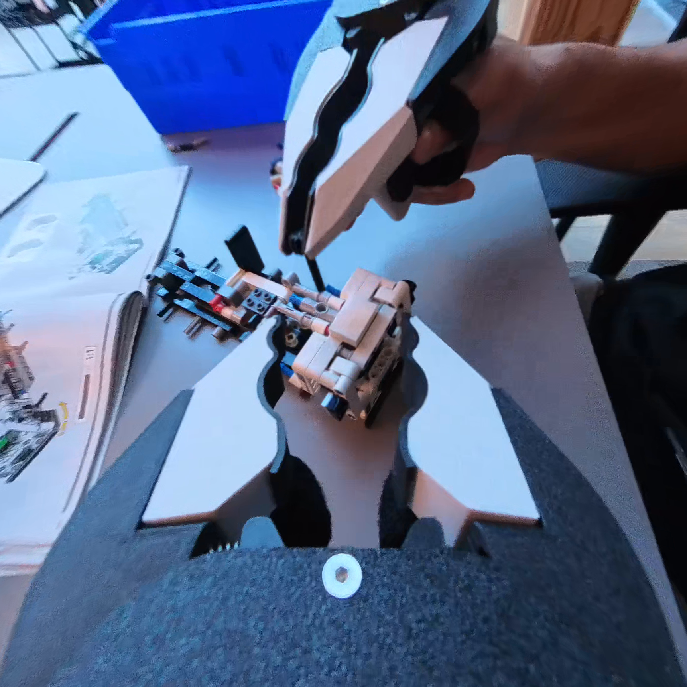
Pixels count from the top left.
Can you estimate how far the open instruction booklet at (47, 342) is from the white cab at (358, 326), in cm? ~24.1 centimeters.
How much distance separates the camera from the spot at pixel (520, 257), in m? ~0.257 meters.
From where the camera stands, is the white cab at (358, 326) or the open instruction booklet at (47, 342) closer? The white cab.
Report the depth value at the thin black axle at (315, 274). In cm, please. ~17.7 centimeters.
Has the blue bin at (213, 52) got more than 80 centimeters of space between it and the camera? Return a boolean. False
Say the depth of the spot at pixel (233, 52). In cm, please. ~33.8 centimeters.
